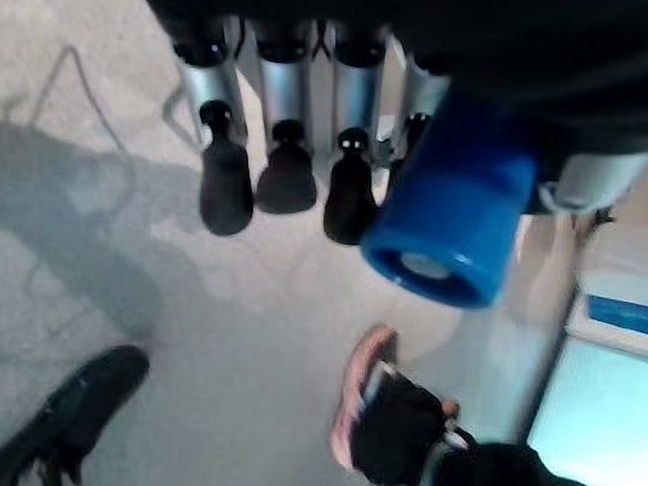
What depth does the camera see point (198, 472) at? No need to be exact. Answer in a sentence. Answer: The depth of point (198, 472) is 0.53 m.
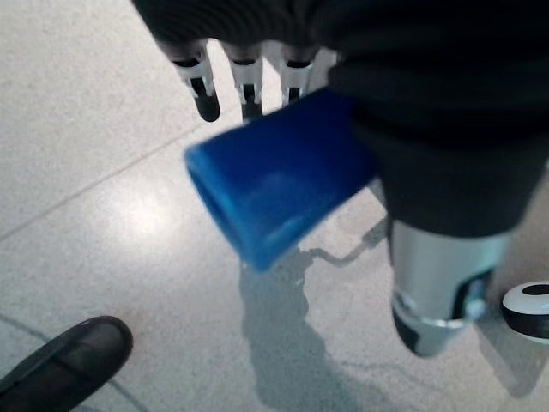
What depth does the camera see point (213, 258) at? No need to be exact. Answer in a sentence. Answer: The depth of point (213, 258) is 0.38 m.
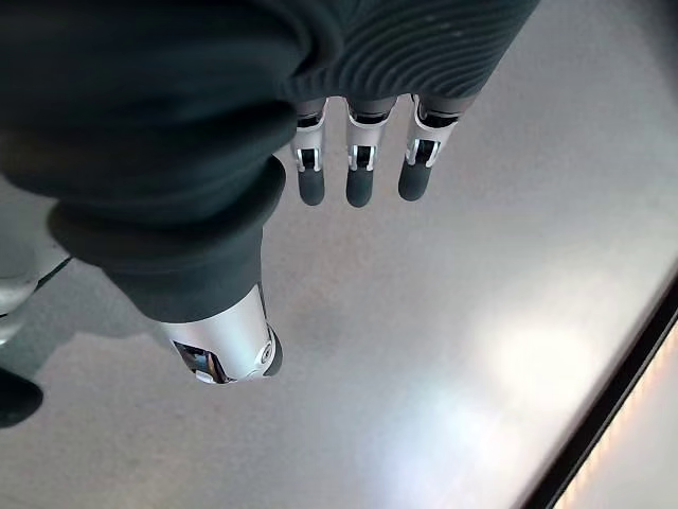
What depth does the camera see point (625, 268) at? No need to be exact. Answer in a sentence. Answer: The depth of point (625, 268) is 0.75 m.
